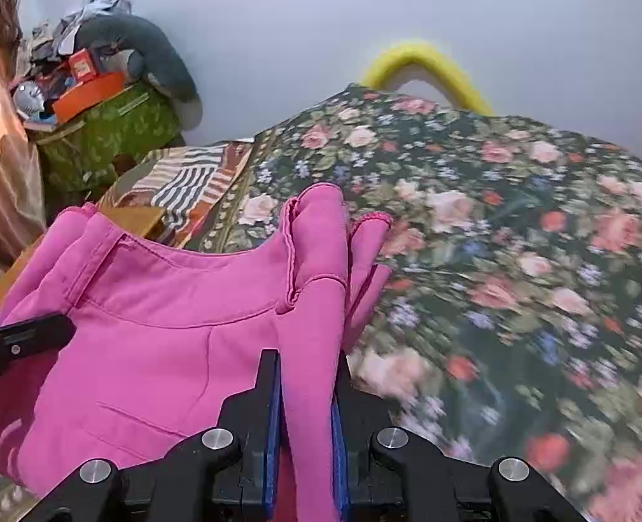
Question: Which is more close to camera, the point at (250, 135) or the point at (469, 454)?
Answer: the point at (469, 454)

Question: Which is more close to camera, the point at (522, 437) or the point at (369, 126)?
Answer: the point at (522, 437)

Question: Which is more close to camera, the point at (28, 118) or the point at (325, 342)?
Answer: the point at (325, 342)

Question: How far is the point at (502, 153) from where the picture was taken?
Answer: 19.4 inches

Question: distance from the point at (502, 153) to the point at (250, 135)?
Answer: 49.0 inches

